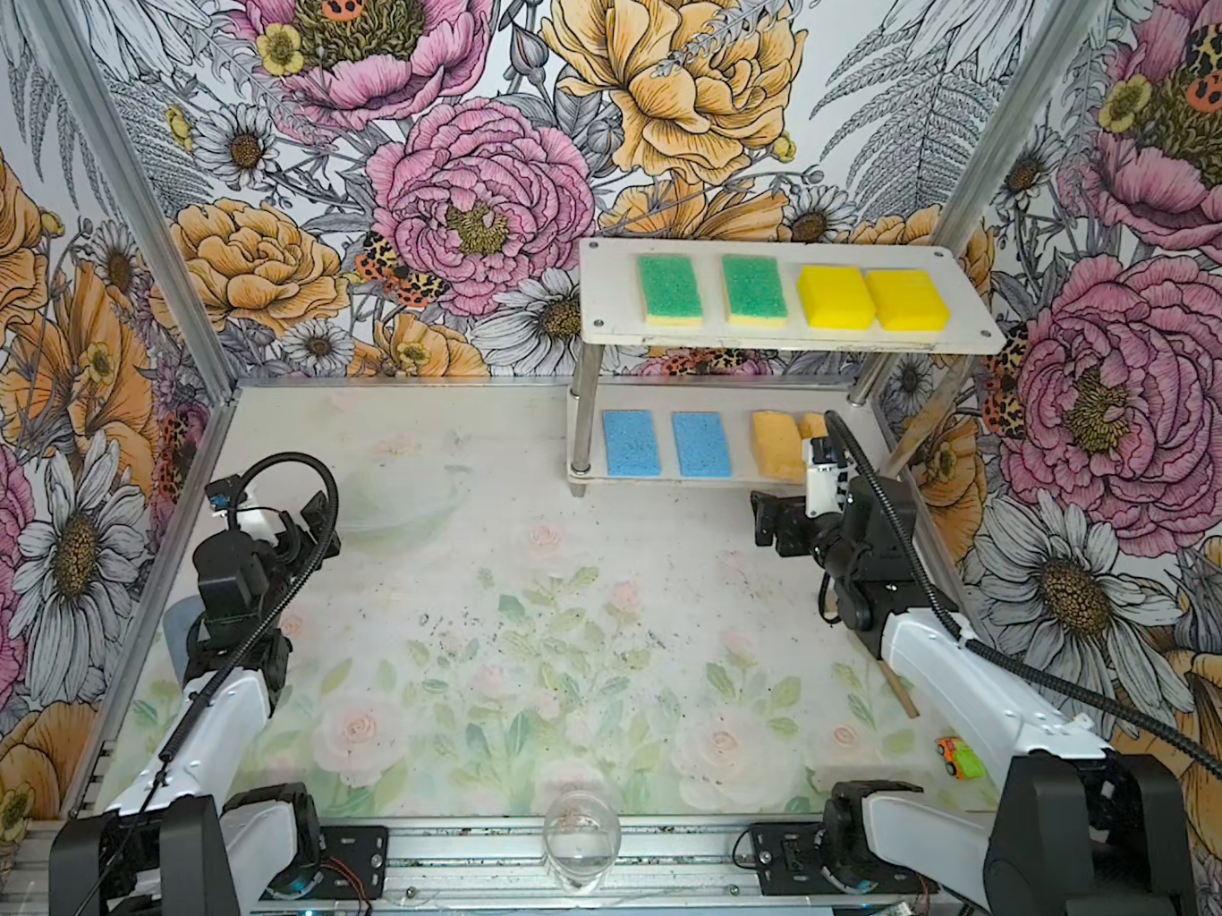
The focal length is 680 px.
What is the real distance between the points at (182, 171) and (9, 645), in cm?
66.3
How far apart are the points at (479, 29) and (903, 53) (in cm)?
54.4
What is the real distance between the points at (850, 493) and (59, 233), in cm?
96.7
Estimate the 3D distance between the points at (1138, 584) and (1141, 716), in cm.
41.0
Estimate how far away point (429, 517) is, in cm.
107.2
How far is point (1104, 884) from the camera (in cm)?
41.9
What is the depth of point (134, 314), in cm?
100.9
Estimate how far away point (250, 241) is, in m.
1.07
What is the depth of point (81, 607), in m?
0.88
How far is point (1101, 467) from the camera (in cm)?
79.6
